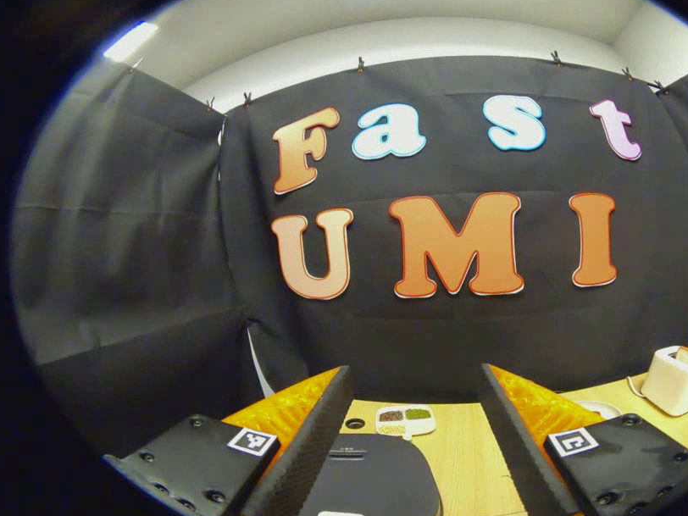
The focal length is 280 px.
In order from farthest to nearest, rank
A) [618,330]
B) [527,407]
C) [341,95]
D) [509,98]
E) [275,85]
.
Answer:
[275,85], [341,95], [509,98], [618,330], [527,407]

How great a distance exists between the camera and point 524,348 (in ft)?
1.91

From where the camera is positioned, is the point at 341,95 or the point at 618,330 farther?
the point at 341,95

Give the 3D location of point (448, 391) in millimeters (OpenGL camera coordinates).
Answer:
(299, -478, -699)

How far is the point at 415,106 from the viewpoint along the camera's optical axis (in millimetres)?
737

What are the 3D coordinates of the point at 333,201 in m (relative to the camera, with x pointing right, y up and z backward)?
(-0.040, 0.209, -0.873)

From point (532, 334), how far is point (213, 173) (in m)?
1.39

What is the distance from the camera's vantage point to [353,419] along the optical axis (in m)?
0.66

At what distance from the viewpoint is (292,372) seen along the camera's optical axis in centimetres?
109.9

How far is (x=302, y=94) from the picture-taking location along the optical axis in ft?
3.14

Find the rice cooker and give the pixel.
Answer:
(366, 486)

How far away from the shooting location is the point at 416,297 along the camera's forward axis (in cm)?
73.6

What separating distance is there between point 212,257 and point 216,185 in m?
0.36

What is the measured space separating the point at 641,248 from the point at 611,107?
55.6cm

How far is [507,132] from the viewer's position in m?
0.60

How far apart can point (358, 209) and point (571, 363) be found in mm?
831

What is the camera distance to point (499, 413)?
89 millimetres

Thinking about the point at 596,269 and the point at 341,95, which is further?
the point at 341,95
